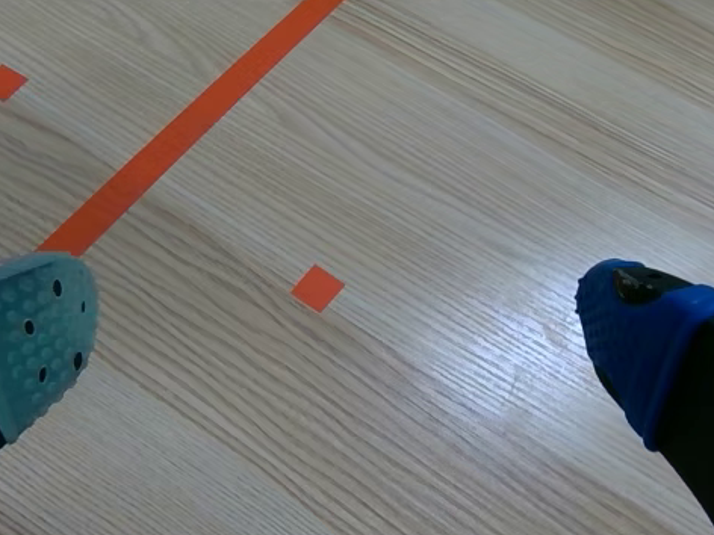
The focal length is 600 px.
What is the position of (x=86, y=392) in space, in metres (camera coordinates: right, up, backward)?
(-0.122, -0.057, -0.274)

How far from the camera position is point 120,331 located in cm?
28.6

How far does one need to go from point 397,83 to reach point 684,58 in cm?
19.8

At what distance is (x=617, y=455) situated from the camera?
0.273 m

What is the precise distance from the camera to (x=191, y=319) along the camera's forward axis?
0.954 feet

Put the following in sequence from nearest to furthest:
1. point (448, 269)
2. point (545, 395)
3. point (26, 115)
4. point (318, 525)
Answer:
point (318, 525) → point (545, 395) → point (448, 269) → point (26, 115)

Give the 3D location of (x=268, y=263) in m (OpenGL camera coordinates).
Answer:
(-0.045, 0.002, -0.305)

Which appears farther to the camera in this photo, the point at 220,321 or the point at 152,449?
the point at 220,321

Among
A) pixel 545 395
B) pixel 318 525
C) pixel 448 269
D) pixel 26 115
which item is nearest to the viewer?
pixel 318 525

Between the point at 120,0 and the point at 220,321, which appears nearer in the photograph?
the point at 220,321

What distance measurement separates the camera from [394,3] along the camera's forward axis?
38.5 cm

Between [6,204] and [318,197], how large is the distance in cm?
15.9

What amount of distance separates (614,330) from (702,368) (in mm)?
19

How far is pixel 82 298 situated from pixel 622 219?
0.297m

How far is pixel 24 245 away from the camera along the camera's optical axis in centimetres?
30.2

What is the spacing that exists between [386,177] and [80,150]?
0.544 ft

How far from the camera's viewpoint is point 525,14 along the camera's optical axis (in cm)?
38.9

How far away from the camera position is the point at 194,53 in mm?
359

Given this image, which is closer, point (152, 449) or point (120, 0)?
point (152, 449)

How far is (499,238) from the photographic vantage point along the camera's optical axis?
1.043 feet

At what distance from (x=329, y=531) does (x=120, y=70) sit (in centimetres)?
27.8

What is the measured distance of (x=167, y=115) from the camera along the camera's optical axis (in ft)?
1.113

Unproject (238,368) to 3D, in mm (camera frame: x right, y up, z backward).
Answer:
(-55, -47, -282)
